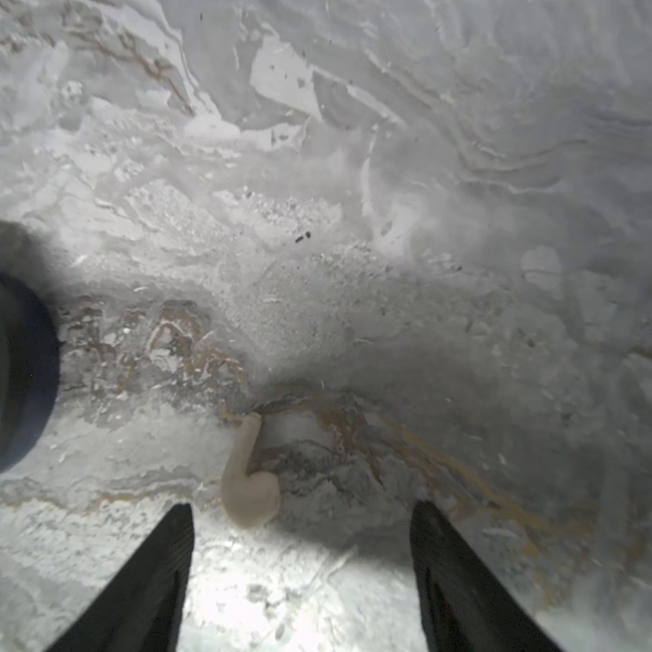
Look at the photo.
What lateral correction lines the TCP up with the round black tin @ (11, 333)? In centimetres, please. Left 9.7 cm.
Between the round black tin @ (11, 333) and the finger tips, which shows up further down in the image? The finger tips.
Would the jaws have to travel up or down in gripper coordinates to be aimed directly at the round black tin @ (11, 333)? Up.
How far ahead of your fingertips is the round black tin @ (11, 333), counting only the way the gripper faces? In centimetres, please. ~4.1 cm.
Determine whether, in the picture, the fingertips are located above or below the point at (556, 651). Above.
